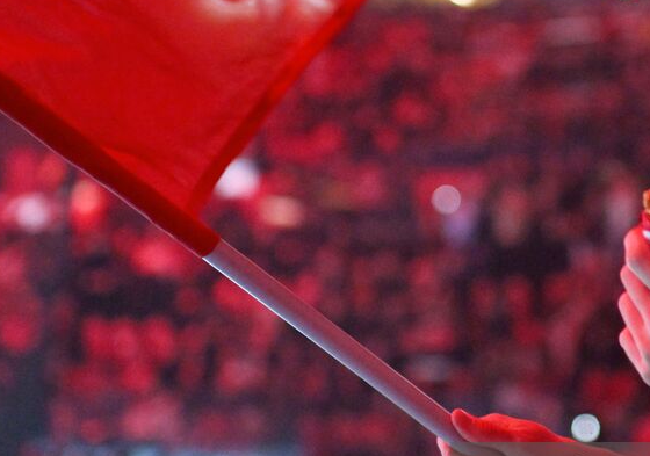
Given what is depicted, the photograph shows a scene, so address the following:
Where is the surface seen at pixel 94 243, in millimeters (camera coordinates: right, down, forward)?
(-1140, 70, 6904)

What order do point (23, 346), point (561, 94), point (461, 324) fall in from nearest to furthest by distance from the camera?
point (23, 346) → point (461, 324) → point (561, 94)

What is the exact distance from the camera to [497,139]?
26.3ft

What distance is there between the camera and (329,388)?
632cm

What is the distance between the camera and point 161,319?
6.74m

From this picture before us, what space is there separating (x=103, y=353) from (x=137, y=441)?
0.61 meters

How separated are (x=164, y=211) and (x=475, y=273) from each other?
19.7 feet

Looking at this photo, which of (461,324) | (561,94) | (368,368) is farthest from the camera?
(561,94)

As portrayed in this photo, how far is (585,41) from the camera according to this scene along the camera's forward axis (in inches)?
337

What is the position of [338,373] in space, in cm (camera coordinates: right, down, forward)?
(6, 66, 634)

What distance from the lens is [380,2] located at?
902cm

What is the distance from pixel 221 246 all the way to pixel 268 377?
5.37 meters

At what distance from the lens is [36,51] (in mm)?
1285

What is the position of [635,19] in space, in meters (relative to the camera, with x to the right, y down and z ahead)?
(1.96, -1.31, 8.50)

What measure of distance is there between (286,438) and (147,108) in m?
4.96

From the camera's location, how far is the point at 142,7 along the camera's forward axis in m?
1.45

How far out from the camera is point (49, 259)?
602 centimetres

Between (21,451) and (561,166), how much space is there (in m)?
3.47

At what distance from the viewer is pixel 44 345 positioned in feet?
19.3

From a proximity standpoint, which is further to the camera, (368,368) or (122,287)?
(122,287)

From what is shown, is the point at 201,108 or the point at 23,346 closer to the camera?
the point at 201,108

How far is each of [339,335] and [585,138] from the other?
22.6 feet

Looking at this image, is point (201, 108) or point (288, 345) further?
point (288, 345)
